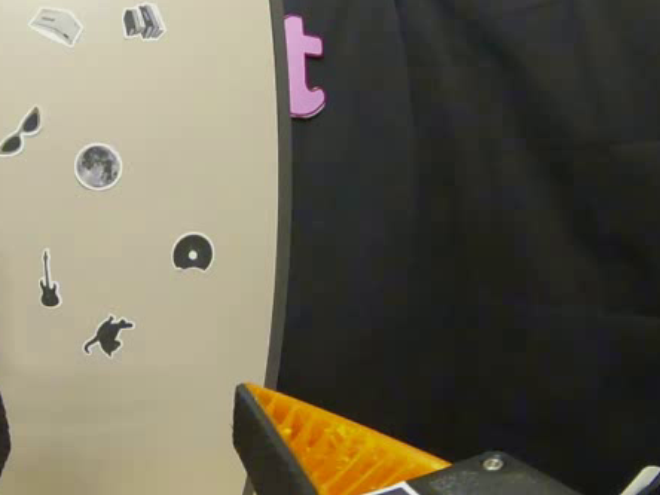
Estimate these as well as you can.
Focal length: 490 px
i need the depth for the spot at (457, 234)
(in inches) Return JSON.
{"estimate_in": 49.1}
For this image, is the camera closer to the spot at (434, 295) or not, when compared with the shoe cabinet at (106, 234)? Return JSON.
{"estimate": false}
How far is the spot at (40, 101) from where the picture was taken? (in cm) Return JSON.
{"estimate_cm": 35.6}
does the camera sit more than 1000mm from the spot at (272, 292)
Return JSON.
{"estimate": false}
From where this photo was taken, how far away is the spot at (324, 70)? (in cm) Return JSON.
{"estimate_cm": 114.3}
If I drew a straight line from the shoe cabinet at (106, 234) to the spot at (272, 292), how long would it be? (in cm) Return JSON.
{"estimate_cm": 19.1}
